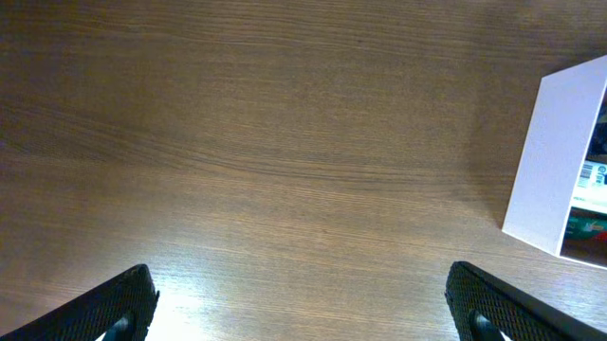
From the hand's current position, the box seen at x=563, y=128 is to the right.
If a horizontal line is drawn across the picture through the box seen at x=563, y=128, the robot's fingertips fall below it.
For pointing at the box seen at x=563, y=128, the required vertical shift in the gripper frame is down.
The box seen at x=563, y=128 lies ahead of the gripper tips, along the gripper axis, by 8.8 inches.
